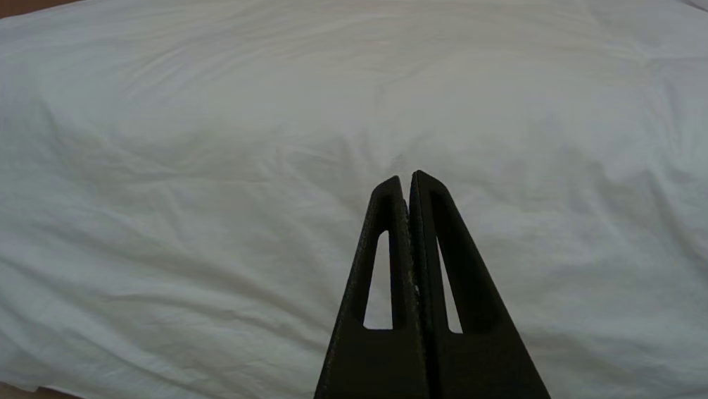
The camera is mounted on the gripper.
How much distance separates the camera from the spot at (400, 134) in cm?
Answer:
Roughly 47.7cm
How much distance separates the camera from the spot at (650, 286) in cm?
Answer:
Roughly 43.1cm
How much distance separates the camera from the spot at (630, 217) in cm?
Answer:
Roughly 43.3cm
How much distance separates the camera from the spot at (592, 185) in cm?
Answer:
Roughly 44.2cm
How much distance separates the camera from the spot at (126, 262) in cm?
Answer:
Roughly 53.4cm
